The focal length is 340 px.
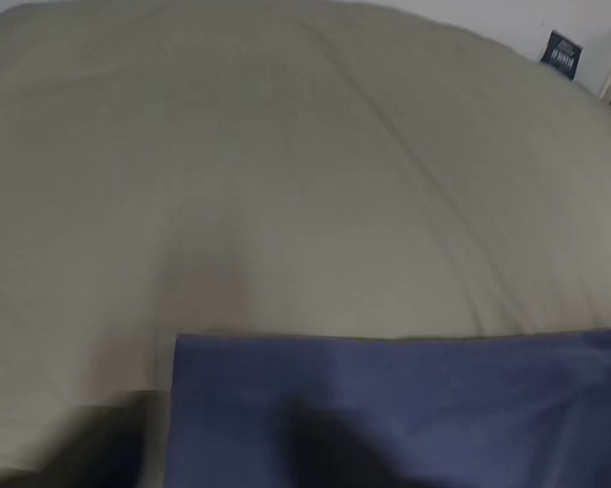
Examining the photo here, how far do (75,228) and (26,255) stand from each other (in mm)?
36

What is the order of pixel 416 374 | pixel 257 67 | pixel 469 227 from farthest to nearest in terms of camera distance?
pixel 257 67 → pixel 469 227 → pixel 416 374

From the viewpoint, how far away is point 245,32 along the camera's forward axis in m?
0.408

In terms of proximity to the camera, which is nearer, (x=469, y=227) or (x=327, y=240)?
(x=327, y=240)

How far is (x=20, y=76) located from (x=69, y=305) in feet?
1.152

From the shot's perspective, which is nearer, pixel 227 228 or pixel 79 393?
pixel 79 393

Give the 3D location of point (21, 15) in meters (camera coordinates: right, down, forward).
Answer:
(-0.580, -0.530, 0.448)

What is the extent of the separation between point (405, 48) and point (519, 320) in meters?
0.452

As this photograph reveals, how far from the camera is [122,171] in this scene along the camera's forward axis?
0.684ft

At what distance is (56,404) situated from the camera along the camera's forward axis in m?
0.116

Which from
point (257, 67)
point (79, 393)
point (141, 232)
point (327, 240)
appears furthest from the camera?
point (257, 67)

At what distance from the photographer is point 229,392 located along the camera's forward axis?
0.417ft

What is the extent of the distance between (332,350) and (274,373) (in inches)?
1.14

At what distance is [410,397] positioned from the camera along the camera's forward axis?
151 millimetres

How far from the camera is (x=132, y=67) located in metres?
0.304

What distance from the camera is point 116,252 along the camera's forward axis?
0.171 meters

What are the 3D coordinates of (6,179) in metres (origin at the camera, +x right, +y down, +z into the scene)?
(-0.221, -0.053, 0.184)

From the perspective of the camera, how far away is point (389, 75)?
383 millimetres

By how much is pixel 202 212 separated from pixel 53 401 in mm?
137

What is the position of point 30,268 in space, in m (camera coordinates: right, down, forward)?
(-0.157, 0.013, 0.151)

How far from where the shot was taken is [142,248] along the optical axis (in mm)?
176

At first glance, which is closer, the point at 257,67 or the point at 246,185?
the point at 246,185

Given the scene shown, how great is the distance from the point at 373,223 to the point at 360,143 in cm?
8.8
